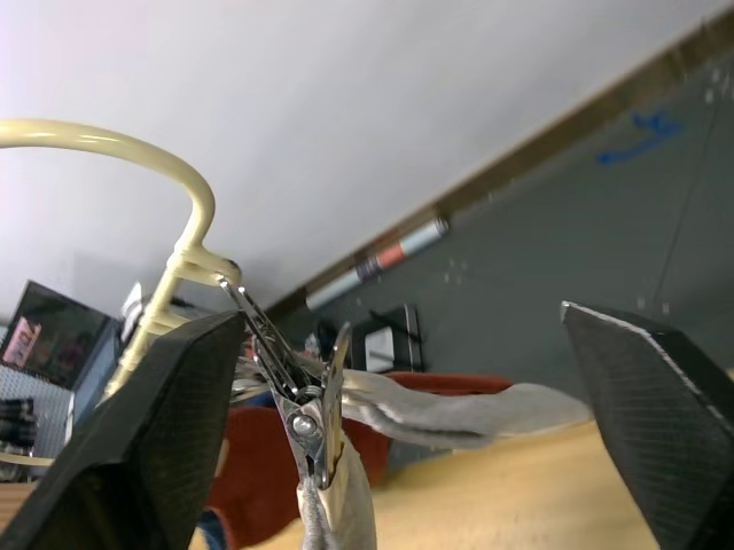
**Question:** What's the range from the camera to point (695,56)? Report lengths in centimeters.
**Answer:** 88.1 centimeters

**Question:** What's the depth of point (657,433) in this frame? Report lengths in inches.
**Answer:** 2.8 inches

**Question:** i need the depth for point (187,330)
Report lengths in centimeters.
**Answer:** 8.2 centimeters

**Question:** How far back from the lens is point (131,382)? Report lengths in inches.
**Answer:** 2.6 inches

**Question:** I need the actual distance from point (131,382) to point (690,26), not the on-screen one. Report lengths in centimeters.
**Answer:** 117.6 centimeters

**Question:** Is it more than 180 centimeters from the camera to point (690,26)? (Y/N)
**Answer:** N

